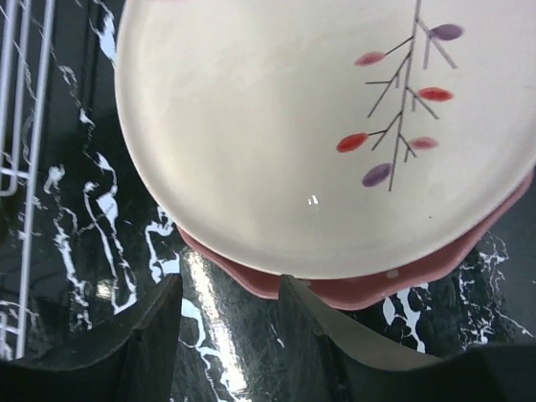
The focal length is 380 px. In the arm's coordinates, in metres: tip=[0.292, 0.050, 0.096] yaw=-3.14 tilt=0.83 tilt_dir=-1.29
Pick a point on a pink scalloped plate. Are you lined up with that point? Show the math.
Pink scalloped plate: pixel (373, 287)
Going straight down, the gripper lands at: (255, 264)
Gap right in the picture ≈ 0.059 m
Gap up in the picture ≈ -0.013 m
Picture right, in the arm's axes = (cos(yaw), sin(yaw)) = (cos(-3.14), sin(-3.14)) = (-1.000, -0.002)
Picture up, in the arm's axes = (-sin(yaw), cos(yaw)) = (0.002, -1.000)
Move = gap right · picture right + gap up · picture up = 0.059 · (-1.000, -0.002) + (-0.013) · (0.002, -1.000) = (-0.059, 0.013) m
New position = tip + move = (0.292, 0.050) + (-0.059, 0.013) = (0.233, 0.063) m
Distance to move = √((-0.059)² + 0.013²) = 0.060 m
Lined up (within 0.02 m)? 0.060 ≥ 0.02, so no
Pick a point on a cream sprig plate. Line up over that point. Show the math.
Cream sprig plate: pixel (325, 124)
Going straight down, the gripper lands at: (255, 264)
Gap right in the picture ≈ 0.034 m
Gap up in the picture ≈ 0.069 m
Picture right, in the arm's axes = (cos(yaw), sin(yaw)) = (cos(-3.14), sin(-3.14)) = (-1.000, -0.002)
Picture up, in the arm's axes = (-sin(yaw), cos(yaw)) = (0.002, -1.000)
Move = gap right · picture right + gap up · picture up = 0.034 · (-1.000, -0.002) + 0.069 · (0.002, -1.000) = (-0.034, -0.069) m
New position = tip + move = (0.292, 0.050) + (-0.034, -0.069) = (0.258, -0.019) m
Distance to move = √((-0.034)² + (-0.069)²) = 0.077 m
Already lined up (within 0.02 m)? 0.077 ≥ 0.02, so no
